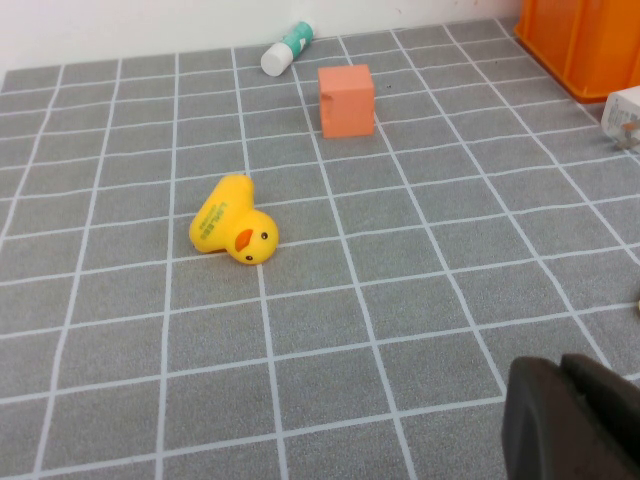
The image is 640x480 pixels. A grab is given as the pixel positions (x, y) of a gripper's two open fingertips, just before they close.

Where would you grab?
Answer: [[306, 115], [385, 111]]

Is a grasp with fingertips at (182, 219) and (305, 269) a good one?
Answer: Yes

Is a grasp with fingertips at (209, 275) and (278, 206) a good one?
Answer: Yes

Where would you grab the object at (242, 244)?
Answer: [[173, 251], [295, 230]]

